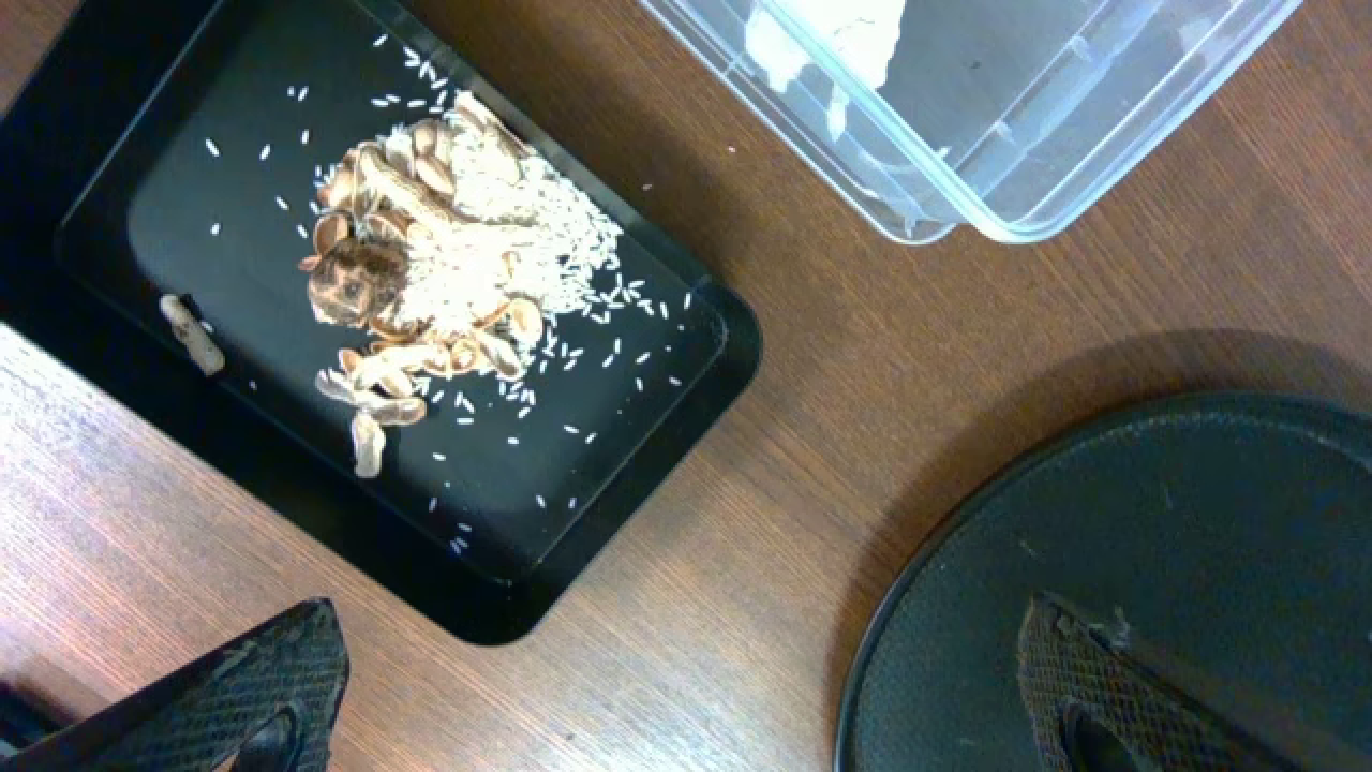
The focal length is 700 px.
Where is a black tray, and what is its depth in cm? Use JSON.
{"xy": [163, 76], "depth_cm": 28.2}
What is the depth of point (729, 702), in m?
0.359
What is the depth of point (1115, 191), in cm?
32.3
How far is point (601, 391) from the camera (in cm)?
31.9
